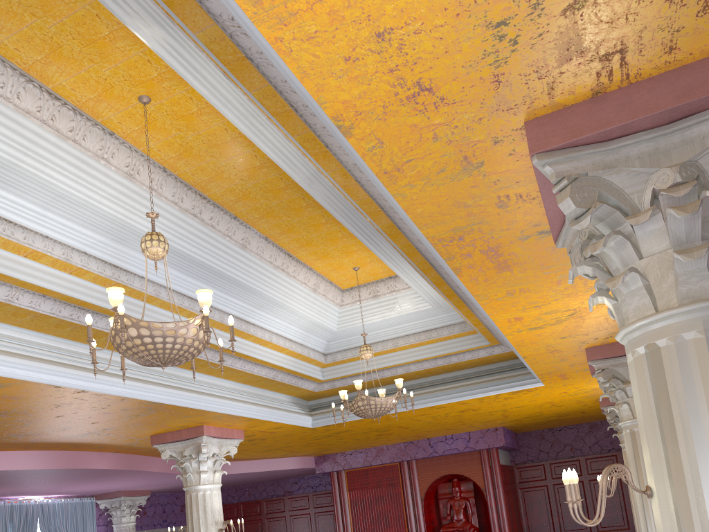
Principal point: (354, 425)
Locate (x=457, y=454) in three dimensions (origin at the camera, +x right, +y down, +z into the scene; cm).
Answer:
(253, 70, 1459)

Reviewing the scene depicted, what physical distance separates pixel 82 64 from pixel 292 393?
6426mm

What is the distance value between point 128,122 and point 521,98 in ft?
11.7

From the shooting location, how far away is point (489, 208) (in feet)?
10.6

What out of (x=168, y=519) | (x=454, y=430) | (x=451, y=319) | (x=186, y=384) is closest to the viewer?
(x=186, y=384)

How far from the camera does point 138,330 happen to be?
3.88 meters

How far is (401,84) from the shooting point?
219cm

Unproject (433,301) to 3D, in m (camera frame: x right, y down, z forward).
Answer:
(1.10, -1.73, 8.27)

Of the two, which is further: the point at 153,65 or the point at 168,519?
the point at 168,519

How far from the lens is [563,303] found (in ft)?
16.6

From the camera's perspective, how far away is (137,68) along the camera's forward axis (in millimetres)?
4169

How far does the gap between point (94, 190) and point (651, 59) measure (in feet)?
13.9

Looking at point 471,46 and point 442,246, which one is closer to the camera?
point 471,46

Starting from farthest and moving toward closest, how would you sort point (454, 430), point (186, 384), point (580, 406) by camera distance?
point (454, 430)
point (580, 406)
point (186, 384)

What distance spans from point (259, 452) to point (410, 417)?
13.9 feet

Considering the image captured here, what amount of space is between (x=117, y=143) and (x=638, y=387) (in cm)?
444

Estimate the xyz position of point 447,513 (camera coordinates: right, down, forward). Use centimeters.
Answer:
(233, 221, 1485)

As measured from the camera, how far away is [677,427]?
8.02 feet

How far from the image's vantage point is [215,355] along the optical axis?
24.8ft

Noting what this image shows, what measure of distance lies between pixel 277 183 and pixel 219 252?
40.6 inches

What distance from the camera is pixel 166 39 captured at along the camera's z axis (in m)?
3.35

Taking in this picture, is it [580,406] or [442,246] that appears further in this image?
[580,406]

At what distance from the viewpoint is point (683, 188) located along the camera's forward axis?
92.5 inches
